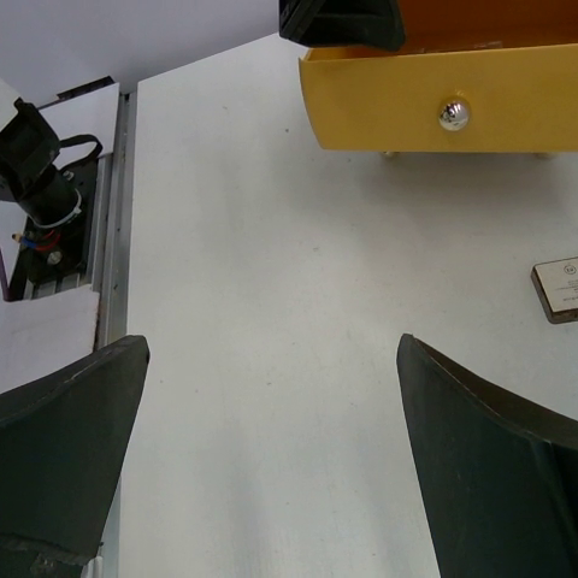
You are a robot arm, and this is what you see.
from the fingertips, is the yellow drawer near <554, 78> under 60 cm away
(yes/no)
yes
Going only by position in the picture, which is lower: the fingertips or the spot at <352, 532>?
the spot at <352, 532>
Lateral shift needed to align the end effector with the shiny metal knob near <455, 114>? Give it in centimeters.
right 11.6 cm
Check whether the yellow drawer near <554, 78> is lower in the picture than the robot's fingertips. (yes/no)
no
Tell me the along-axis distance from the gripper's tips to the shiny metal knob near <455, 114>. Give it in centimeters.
21.5 cm
